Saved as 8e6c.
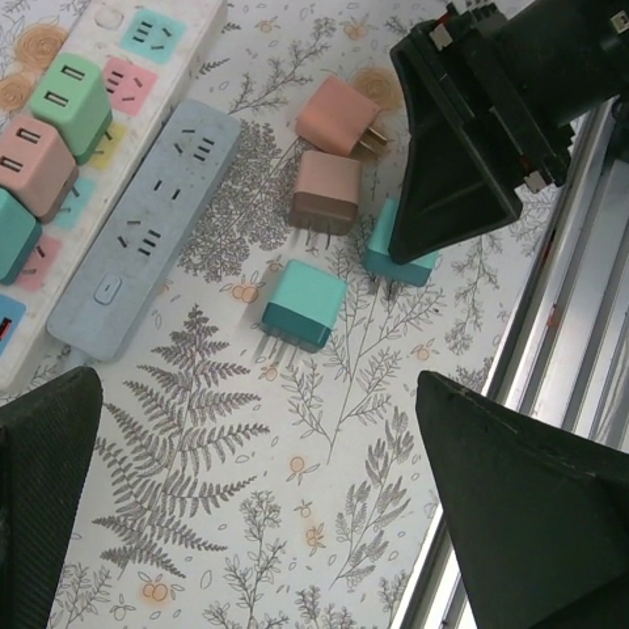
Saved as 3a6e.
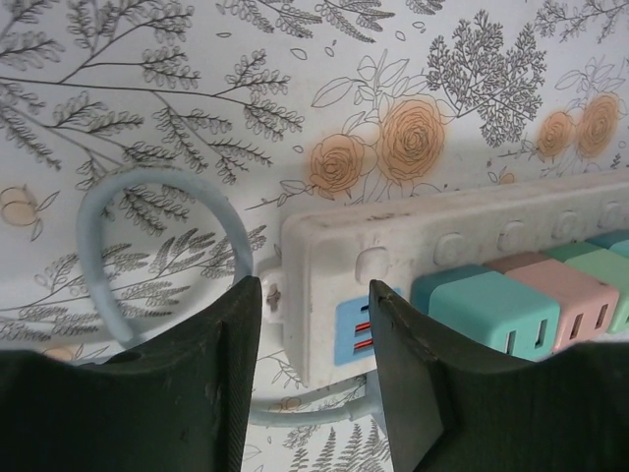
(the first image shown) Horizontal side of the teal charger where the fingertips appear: left
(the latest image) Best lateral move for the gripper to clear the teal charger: left.
